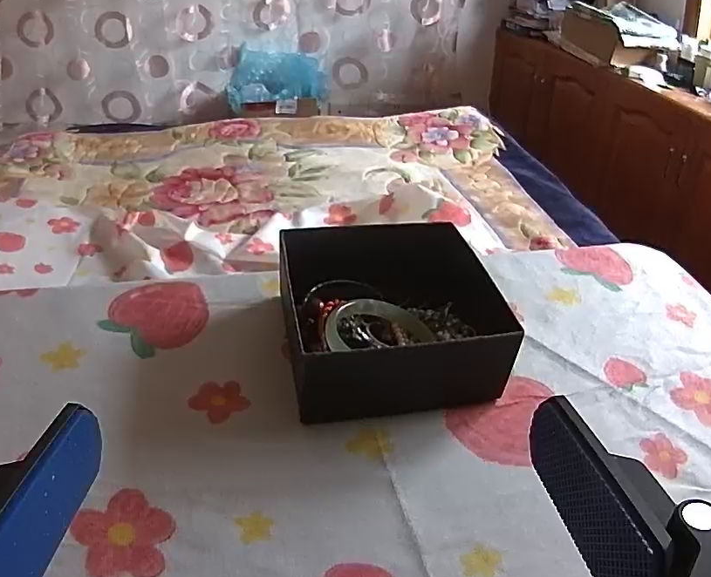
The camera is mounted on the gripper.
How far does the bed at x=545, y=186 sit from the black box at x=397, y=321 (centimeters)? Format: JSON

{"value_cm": 103.1}

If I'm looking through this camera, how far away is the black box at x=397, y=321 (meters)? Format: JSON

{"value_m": 0.350}

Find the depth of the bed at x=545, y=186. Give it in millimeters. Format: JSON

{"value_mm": 1243}

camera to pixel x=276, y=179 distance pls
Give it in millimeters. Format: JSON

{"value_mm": 1190}

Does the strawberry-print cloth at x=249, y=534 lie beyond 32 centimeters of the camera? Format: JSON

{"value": false}

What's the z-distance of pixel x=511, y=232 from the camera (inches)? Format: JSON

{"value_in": 41.8}

